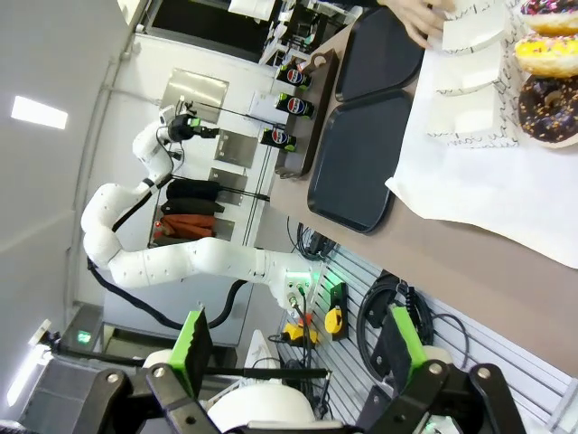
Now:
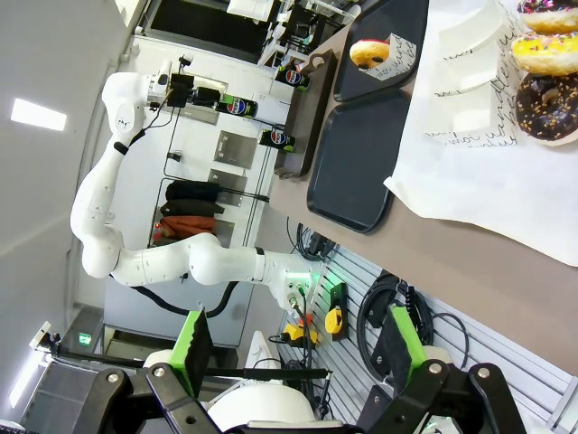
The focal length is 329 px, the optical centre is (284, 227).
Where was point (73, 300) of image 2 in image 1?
[73, 298]
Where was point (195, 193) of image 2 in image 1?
[195, 192]
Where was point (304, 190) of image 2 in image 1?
[305, 189]
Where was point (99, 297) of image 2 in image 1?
[99, 294]
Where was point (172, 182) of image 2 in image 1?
[173, 180]
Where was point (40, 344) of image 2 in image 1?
[40, 341]
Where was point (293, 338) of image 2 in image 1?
[292, 338]
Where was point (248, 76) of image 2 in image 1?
[249, 75]
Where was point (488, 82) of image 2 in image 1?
[490, 83]
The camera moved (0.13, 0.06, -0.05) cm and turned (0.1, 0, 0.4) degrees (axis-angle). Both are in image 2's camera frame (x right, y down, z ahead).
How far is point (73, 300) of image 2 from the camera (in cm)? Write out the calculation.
Same point in image 1: (73, 298)
Lens distortion: too large to triangulate
Estimated depth ≈ 341.1 cm
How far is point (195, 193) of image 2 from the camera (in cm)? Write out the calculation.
Same point in image 1: (195, 192)
Lens distortion: small
Without the rotation = (195, 192) rotated by (-0.1, 0, -0.4) degrees = (195, 193)
Parallax in x = 195 − 195 = 0 px, too small to triangulate
Estimated depth ≈ 381.8 cm
